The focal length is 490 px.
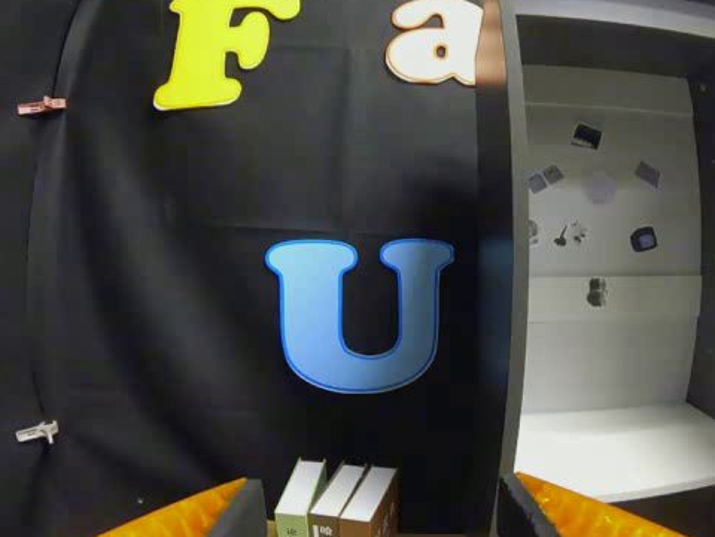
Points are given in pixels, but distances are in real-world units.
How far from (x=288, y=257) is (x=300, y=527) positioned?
1.701ft

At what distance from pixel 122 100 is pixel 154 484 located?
88.2cm

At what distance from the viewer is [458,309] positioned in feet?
2.776

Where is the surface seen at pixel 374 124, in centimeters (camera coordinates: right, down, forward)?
(3.0, -30.2, 84.4)

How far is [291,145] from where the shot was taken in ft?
2.775

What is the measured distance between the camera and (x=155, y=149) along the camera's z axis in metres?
0.843

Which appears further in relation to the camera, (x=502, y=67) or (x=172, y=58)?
(x=172, y=58)

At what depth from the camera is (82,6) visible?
2.567 ft

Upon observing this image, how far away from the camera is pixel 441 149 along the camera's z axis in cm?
84.2

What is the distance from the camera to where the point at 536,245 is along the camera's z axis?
0.693 m

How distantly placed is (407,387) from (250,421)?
0.307m

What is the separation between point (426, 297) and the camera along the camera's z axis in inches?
33.43

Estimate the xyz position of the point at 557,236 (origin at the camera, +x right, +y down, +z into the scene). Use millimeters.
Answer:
(310, -55, 690)

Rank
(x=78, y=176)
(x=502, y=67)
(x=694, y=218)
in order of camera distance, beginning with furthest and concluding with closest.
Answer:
(x=78, y=176) > (x=694, y=218) > (x=502, y=67)

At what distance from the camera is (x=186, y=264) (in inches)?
33.38

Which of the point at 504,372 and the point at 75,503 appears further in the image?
the point at 75,503

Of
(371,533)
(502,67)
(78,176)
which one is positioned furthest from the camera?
(78,176)

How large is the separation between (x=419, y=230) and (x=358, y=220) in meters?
0.112

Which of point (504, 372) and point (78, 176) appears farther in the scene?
point (78, 176)

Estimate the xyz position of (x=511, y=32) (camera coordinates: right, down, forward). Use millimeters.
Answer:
(147, -259, 391)

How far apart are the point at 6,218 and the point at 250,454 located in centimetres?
67.9

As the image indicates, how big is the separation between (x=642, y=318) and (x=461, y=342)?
0.330m

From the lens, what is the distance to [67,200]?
78.1 centimetres
